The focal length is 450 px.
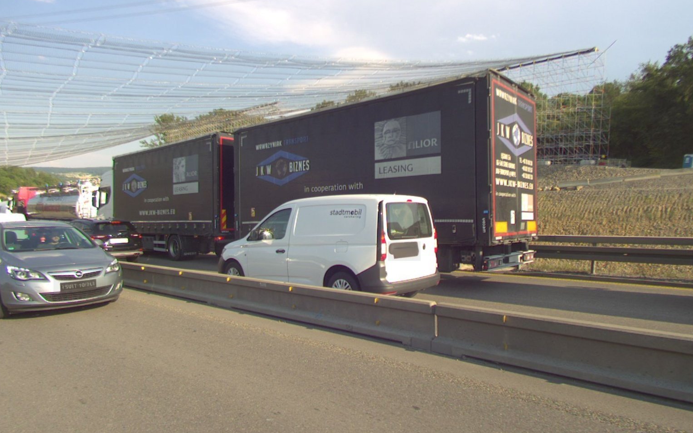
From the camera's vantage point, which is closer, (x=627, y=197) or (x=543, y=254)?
(x=543, y=254)

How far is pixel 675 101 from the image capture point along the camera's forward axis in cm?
7991

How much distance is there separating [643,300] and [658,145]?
8463 centimetres

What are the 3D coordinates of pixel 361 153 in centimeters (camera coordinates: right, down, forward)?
(32, -136, 1004)

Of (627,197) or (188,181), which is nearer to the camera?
(188,181)

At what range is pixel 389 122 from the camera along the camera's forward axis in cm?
952

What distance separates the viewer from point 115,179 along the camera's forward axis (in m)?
18.3

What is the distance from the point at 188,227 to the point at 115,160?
20.8 feet

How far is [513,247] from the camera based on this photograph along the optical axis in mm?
8845

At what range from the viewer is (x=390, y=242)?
20.4ft

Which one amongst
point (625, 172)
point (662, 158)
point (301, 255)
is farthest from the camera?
point (662, 158)

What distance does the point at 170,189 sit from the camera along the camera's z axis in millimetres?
15429

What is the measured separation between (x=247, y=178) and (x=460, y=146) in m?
6.47

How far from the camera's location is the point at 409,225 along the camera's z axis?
6161mm

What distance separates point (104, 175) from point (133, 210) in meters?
3.56

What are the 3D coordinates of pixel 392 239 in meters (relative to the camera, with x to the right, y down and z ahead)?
(0.63, 0.30, 6.19)

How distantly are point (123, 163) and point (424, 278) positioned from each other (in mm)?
15682

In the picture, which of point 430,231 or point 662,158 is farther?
point 662,158

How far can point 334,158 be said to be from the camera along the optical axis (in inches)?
413

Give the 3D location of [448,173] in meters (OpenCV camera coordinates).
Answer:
(1.95, -0.80, 8.73)

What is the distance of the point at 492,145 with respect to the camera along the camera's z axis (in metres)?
8.21

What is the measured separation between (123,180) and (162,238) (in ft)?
14.0

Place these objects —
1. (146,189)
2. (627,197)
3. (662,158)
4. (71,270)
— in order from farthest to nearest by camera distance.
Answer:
(662,158) > (627,197) > (146,189) > (71,270)
